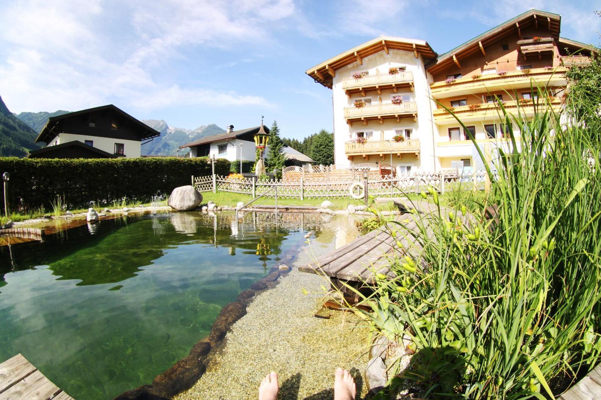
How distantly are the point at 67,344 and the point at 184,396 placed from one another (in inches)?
78.6

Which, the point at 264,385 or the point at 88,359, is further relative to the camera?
the point at 88,359

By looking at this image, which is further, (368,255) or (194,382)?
(368,255)

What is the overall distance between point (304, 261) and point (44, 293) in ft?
15.1

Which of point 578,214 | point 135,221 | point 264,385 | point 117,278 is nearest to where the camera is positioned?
point 578,214

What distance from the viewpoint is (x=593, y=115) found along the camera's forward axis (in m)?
1.73

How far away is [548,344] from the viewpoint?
1329 millimetres

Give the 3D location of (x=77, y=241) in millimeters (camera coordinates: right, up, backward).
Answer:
(-6452, -1189, -9397)

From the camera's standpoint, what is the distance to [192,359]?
3.42 m

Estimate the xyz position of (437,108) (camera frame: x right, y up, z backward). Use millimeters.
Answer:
(12032, 8023, -28445)

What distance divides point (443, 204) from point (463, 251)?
117 centimetres

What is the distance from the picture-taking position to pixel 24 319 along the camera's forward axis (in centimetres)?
447

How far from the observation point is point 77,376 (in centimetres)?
323

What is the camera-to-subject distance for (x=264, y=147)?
28265 mm

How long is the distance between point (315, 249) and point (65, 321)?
16.2 feet

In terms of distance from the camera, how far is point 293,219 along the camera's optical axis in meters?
13.8

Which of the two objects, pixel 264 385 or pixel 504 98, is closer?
pixel 264 385

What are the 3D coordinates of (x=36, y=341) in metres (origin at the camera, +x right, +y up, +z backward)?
(-3.20, -1.72, -3.93)

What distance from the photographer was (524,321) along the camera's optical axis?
1.29 metres

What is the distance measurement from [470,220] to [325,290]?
0.90 metres

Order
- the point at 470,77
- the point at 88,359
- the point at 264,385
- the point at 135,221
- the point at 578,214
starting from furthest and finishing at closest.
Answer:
the point at 470,77, the point at 135,221, the point at 88,359, the point at 264,385, the point at 578,214

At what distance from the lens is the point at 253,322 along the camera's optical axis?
4.18m

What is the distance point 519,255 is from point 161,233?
35.7 ft
